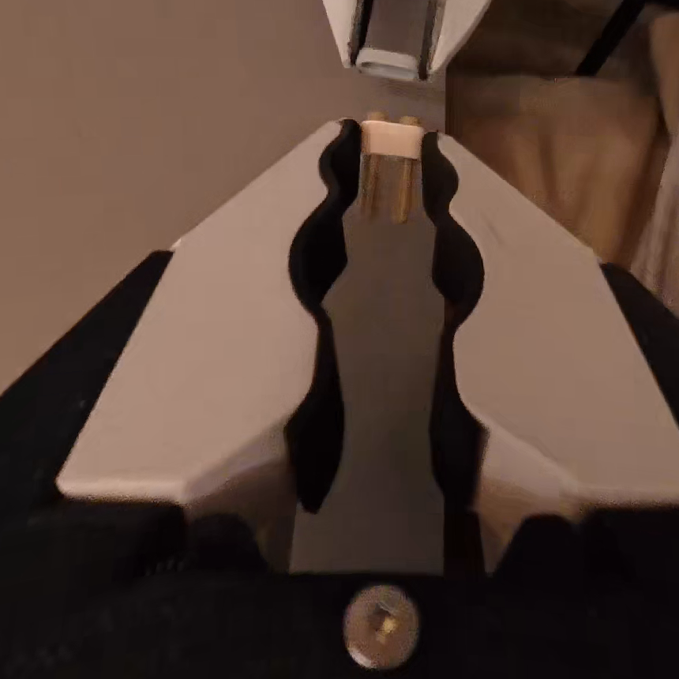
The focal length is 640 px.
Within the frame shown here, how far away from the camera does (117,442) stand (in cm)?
7.5

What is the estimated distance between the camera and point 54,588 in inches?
2.56

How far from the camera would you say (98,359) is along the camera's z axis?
83 mm

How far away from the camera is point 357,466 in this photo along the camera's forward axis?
173 millimetres

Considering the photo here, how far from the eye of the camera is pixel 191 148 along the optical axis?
0.19 metres

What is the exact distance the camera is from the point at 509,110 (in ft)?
0.81

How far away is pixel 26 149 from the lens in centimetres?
18.5

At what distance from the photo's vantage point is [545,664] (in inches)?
2.13

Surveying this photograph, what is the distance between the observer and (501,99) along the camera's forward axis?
0.817 ft
